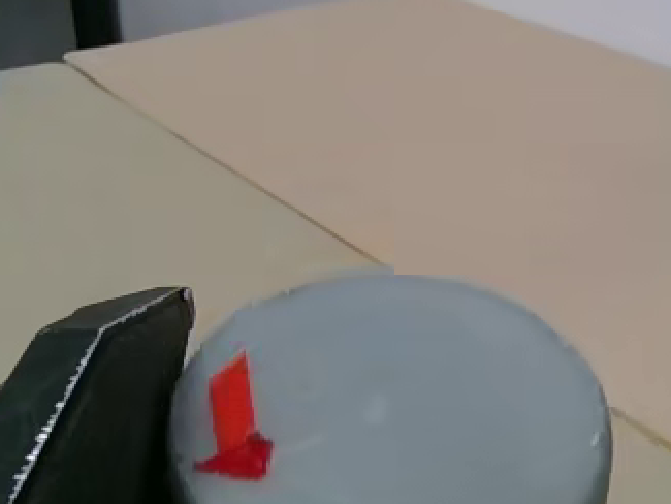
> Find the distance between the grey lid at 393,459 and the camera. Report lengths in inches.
That's 3 in.
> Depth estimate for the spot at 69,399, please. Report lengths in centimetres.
That's 7 cm.
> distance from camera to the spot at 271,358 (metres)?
Somewhere near 0.08 m.
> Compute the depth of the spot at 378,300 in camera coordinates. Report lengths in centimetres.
It's about 9 cm away.
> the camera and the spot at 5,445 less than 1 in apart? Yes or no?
No.
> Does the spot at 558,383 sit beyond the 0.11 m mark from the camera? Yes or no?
No.
